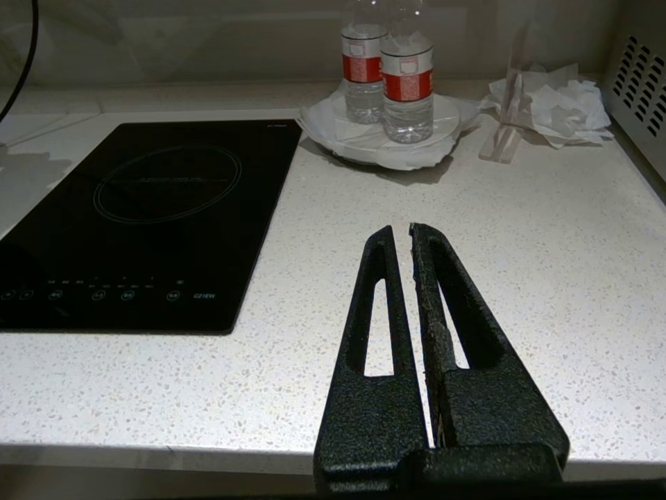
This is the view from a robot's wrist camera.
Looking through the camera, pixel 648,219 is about 46.9 cm away.
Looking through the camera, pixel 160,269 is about 47.9 cm away.
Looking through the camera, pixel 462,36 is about 67.7 cm away.
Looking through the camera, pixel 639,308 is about 38.0 cm away.
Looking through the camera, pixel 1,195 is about 62.4 cm away.
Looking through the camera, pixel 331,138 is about 60.3 cm away.
